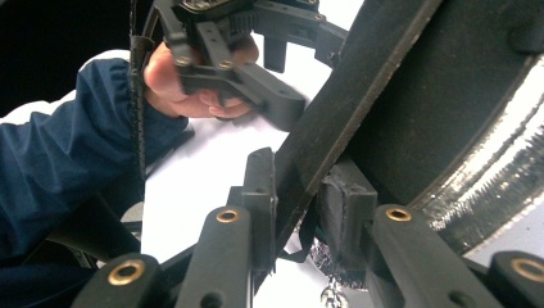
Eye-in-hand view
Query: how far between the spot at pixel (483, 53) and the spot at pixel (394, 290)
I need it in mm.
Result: About 77 mm apart.
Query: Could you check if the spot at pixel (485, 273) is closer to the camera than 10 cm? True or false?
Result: True
